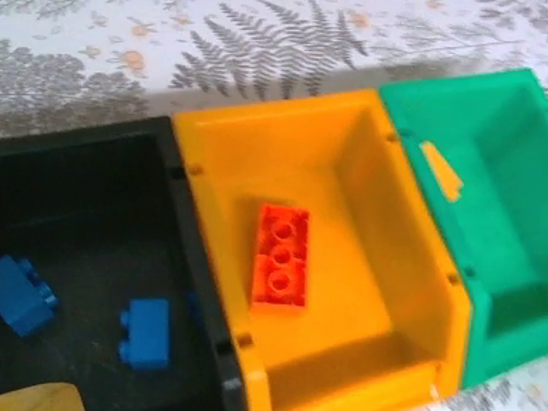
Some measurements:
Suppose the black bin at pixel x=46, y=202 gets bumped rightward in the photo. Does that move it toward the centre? yes
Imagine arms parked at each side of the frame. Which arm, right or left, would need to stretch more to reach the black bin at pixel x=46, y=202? right
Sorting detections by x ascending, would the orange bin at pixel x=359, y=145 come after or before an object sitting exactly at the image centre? after
